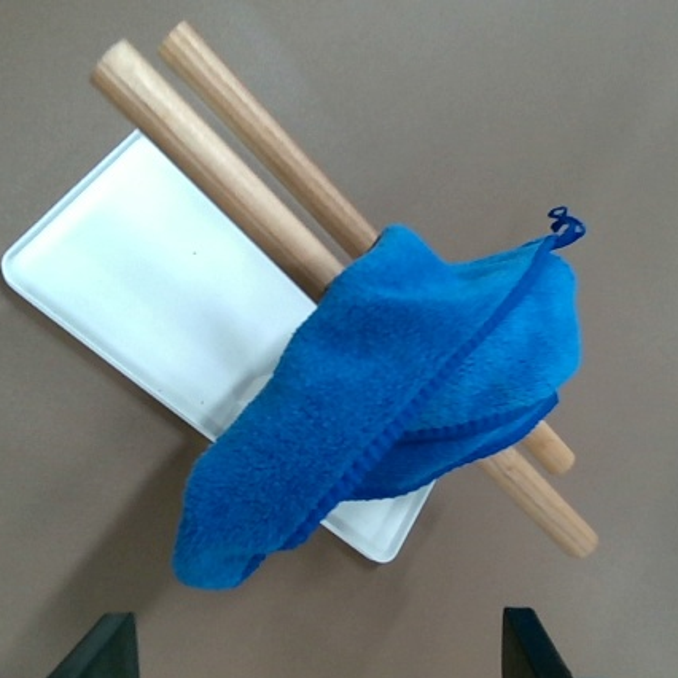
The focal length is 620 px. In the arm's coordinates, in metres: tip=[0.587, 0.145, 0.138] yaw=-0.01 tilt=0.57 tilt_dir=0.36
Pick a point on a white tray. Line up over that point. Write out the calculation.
White tray: pixel (132, 285)
Where the gripper would land: (182, 554)
Error right in the image: about -0.025 m
Error up in the image: about 0.125 m
Image right, in the arm's axes = (cos(yaw), sin(yaw)) = (cos(-0.01), sin(-0.01)) = (1.000, -0.010)
Image up, in the arm's axes = (-sin(yaw), cos(yaw)) = (0.010, 1.000)
Move = error right * image right + error up * image up = -0.025 * (1.000, -0.010) + 0.125 * (0.010, 1.000) = (-0.024, 0.125) m
Target = tip + move = (0.587, 0.145) + (-0.024, 0.125) = (0.563, 0.270) m
Length of the move = sqrt((-0.024)^2 + 0.125^2) = 0.127 m
Already lined up (within 0.02 m)? 0.127 >= 0.02, so no
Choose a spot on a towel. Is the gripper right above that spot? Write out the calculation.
Towel: pixel (390, 397)
Where the gripper would land: (182, 554)
Error right in the image: about 0.016 m
Error up in the image: about 0.059 m
Image right, in the arm's axes = (cos(yaw), sin(yaw)) = (cos(-0.01), sin(-0.01)) = (1.000, -0.010)
Image up, in the arm's axes = (-sin(yaw), cos(yaw)) = (0.010, 1.000)
Move = error right * image right + error up * image up = 0.016 * (1.000, -0.010) + 0.059 * (0.010, 1.000) = (0.017, 0.059) m
Target = tip + move = (0.587, 0.145) + (0.017, 0.059) = (0.604, 0.204) m
Length of the move = sqrt(0.017^2 + 0.059^2) = 0.061 m
Lined up (within 0.02 m)? 0.061 >= 0.02, so no
